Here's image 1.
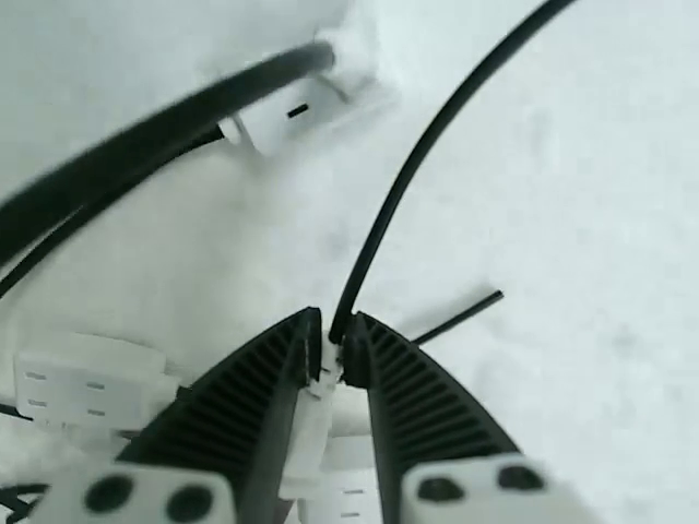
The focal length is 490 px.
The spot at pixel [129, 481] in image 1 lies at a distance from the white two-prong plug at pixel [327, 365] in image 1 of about 0.066 m.
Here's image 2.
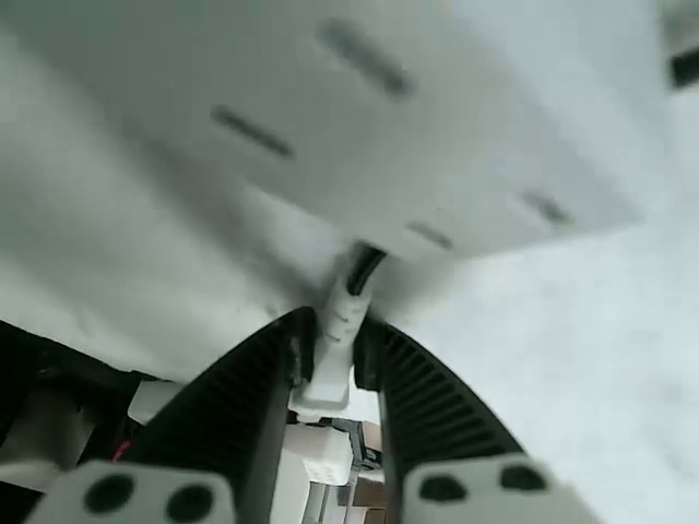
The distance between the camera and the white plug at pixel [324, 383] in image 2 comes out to 0.130 m.
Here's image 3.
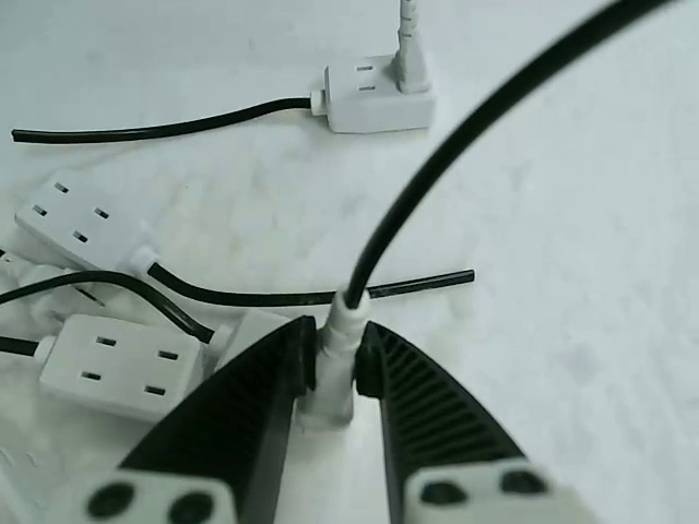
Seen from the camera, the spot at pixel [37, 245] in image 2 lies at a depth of 0.130 m.
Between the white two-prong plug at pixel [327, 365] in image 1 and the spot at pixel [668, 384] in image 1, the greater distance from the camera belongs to the spot at pixel [668, 384] in image 1.
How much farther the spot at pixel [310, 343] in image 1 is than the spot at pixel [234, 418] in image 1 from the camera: 0.032 m.
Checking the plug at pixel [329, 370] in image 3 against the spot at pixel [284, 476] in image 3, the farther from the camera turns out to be the spot at pixel [284, 476] in image 3.
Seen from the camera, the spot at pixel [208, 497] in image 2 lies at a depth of 0.071 m.
